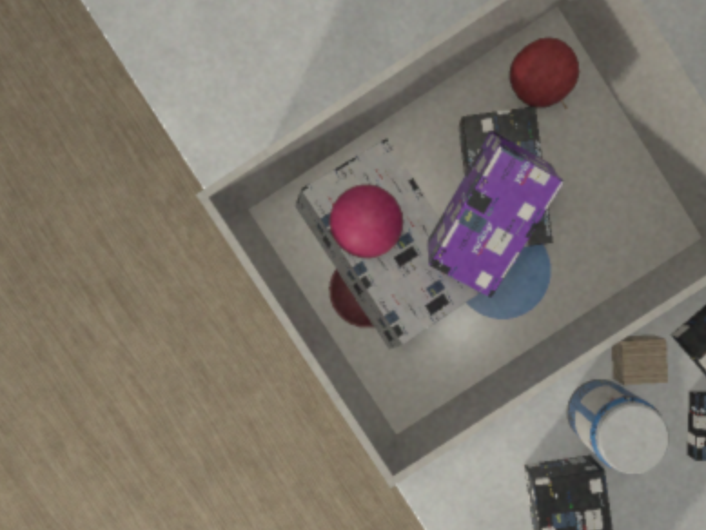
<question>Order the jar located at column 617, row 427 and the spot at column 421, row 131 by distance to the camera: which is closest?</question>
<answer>The jar located at column 617, row 427</answer>
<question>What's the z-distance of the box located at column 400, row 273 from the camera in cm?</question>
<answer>75.7 cm</answer>
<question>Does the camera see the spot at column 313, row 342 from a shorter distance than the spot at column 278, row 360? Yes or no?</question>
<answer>Yes</answer>
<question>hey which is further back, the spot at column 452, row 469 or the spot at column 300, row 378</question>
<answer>The spot at column 300, row 378</answer>
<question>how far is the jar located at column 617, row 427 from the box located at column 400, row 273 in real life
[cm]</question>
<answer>24.5 cm</answer>
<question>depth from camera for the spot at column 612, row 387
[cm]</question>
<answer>76.8 cm</answer>
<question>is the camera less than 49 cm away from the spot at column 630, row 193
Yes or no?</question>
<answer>No</answer>
